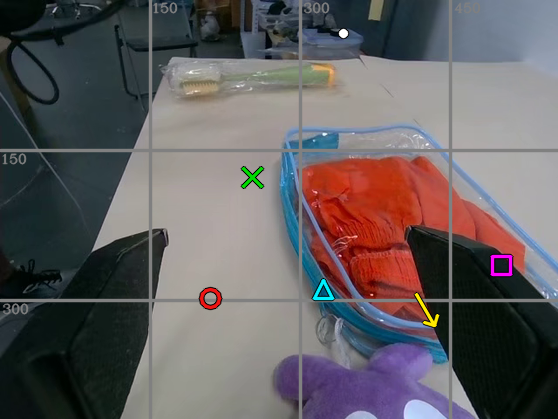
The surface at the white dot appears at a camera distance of 116.5 centimeters.
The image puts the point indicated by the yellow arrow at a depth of 8.6 centimeters.
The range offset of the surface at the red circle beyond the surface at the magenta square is 17.9 centimeters.
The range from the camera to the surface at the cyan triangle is 23.4 centimeters.
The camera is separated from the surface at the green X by 36.8 centimeters.
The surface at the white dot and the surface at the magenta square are 127.0 centimeters apart.
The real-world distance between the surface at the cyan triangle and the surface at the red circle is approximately 8.1 centimeters.
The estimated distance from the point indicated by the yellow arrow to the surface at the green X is 29.6 centimeters.
